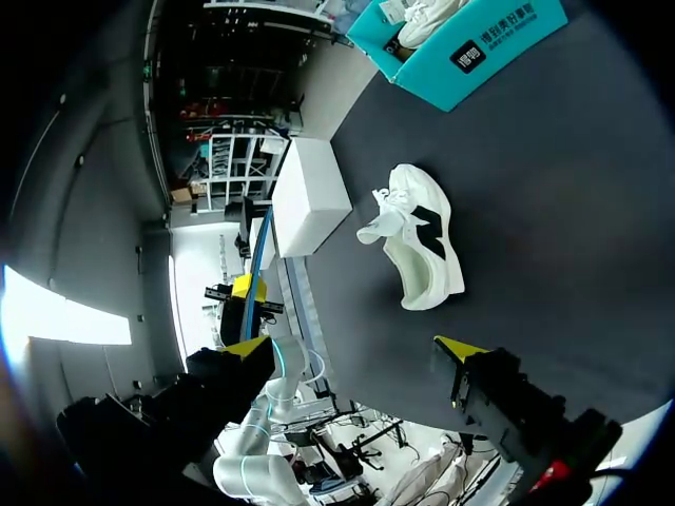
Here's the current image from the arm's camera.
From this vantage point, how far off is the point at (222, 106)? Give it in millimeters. 2366 mm.
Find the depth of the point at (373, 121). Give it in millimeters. 526 mm.
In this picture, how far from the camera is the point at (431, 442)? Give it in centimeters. 135.2 cm.
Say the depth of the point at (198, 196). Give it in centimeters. 402.4 cm.
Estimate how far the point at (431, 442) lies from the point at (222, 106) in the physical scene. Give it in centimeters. 490.6 cm.
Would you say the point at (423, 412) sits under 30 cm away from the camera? Nope.
